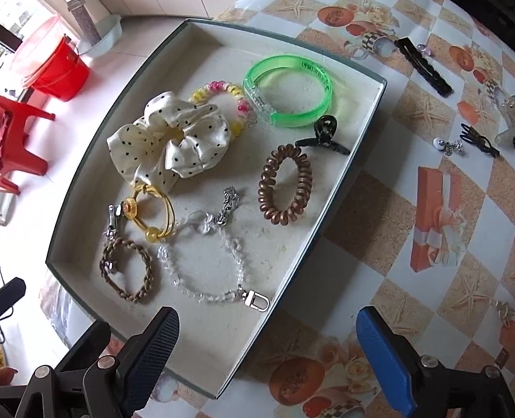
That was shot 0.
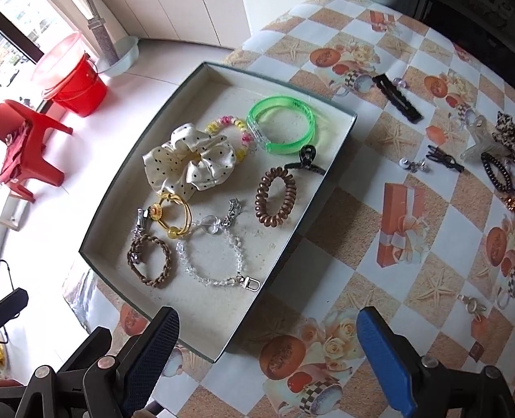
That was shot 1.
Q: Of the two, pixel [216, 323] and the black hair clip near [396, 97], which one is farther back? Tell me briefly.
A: The black hair clip near [396, 97] is the more distant one.
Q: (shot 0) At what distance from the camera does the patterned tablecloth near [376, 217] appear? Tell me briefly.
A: About 7.4 inches.
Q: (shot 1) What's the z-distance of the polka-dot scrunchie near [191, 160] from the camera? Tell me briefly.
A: 10.5 inches.
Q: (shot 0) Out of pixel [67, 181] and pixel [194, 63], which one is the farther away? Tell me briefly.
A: Pixel [67, 181].
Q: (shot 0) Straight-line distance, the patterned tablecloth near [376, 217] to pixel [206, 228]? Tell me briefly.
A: Just about 5.4 inches.
